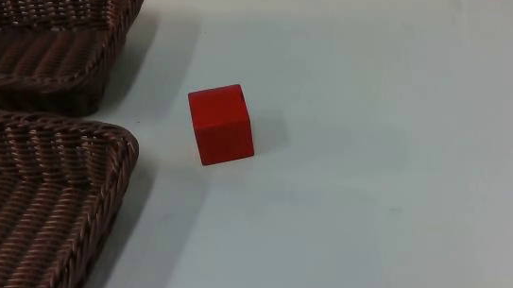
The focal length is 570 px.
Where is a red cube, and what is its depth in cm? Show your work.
Pixel: (219, 125)
Edge pixels: (214, 88), (229, 160)
Apparent size = sqrt((229 - 214)^2 + (160 - 88)^2) = 74 px
True size ≈ 6.7 cm
Depth = focal length * true size / apparent size = 570 * 6.7 / 74 = 51.6 cm
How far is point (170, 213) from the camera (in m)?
0.494
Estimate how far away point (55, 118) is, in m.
0.487
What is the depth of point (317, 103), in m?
0.575
